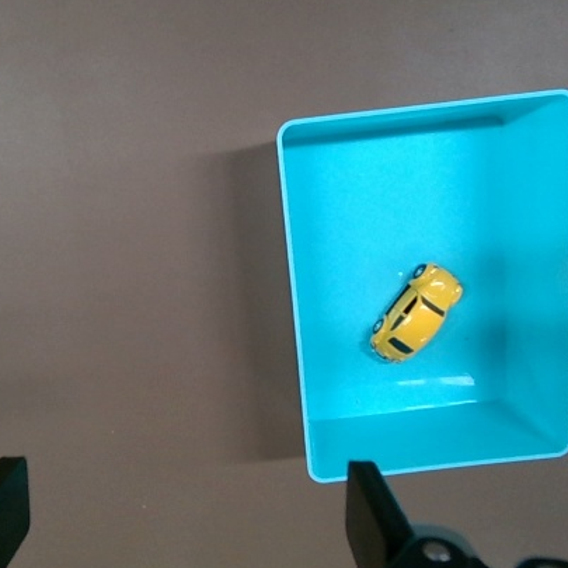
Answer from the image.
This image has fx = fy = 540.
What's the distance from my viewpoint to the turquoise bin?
Roughly 55.0 cm.

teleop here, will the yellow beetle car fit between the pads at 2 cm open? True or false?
False.

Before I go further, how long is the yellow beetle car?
Roughly 10.9 cm.

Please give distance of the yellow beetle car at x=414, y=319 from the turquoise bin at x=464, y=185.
Roughly 14.6 cm.

